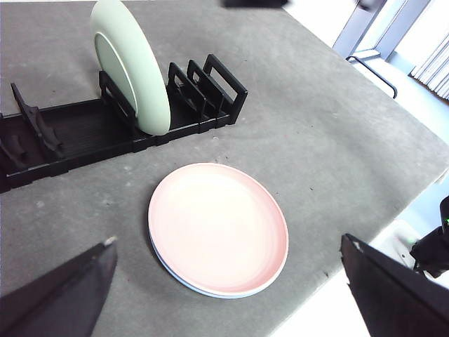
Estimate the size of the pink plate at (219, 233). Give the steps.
Physical size ≈ 19.9 cm
Edges: (149, 230), (287, 230)
Size in the image = 287 − 149 = 138 px
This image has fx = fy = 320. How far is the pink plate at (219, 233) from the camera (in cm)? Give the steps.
Depth = focal length × physical size ÷ size in the image = 320 × 19.9 ÷ 138 = 46.1 cm
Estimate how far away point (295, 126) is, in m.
0.700
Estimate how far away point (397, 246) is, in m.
0.572
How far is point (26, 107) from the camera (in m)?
0.452
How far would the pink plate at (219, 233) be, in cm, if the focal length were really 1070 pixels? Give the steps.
Depth = focal length × physical size ÷ size in the image = 1070 × 19.9 ÷ 138 = 154.3 cm
